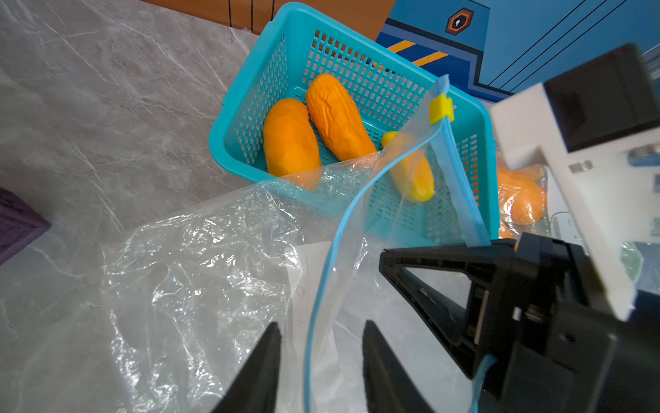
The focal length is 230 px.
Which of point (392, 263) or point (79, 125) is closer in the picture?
point (392, 263)

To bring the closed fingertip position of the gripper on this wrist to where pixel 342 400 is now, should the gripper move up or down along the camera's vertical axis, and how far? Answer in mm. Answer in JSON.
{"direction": "down", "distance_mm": 168}

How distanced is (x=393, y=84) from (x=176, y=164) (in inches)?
13.50

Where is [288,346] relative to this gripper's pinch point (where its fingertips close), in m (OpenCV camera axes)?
(-0.041, 0.107, 0.175)

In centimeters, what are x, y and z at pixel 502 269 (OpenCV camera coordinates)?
(8.1, 2.9, 10.5)

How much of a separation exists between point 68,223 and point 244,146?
0.203 m

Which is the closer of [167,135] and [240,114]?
[240,114]

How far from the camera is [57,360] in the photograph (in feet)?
0.708

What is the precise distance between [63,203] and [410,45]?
1.962 feet

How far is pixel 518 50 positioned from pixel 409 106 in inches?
12.57

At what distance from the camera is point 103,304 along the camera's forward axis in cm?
23.8

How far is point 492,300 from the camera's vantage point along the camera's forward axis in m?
0.107

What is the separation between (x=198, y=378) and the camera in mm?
236

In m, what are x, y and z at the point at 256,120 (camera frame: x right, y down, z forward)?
(-0.085, -0.098, 0.298)

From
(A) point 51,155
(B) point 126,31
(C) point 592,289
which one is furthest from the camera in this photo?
(B) point 126,31

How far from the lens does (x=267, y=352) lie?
0.075 metres

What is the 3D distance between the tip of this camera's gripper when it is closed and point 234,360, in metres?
0.211

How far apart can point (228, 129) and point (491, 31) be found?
1.769 ft

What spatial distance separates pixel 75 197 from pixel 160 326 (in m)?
0.169

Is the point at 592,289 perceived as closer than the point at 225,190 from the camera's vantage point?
Yes

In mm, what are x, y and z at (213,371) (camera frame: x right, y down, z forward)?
(-114, 165, 241)

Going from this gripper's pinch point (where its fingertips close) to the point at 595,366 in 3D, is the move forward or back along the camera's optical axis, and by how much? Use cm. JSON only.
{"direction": "back", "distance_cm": 2.4}

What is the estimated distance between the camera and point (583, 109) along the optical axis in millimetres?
88

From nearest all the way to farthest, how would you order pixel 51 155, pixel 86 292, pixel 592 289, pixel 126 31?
1. pixel 592 289
2. pixel 86 292
3. pixel 51 155
4. pixel 126 31

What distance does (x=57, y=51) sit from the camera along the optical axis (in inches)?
12.09

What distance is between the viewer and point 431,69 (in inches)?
20.67

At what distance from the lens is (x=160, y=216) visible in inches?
11.01
